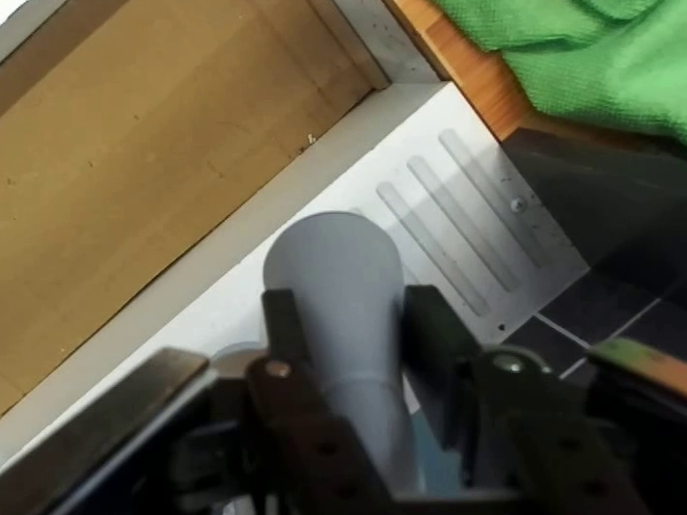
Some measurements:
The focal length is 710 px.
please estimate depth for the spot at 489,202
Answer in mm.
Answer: Approx. 337 mm.
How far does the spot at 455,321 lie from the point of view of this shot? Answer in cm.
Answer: Approx. 15.4 cm.
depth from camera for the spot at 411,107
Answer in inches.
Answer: Approx. 13.1 in.
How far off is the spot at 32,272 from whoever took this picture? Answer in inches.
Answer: Approx. 14.9 in.
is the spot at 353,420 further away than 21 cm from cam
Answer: No.
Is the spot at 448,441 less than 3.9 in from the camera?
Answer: No.
